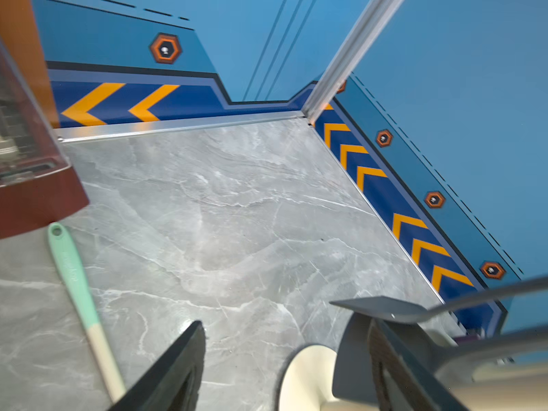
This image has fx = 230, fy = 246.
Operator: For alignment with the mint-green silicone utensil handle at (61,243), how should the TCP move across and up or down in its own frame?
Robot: left 9.5 in, down 2.3 in
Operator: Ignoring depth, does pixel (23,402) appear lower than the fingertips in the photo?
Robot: yes
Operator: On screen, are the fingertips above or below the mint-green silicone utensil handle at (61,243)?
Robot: below
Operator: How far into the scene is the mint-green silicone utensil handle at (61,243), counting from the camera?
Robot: 9.6 in
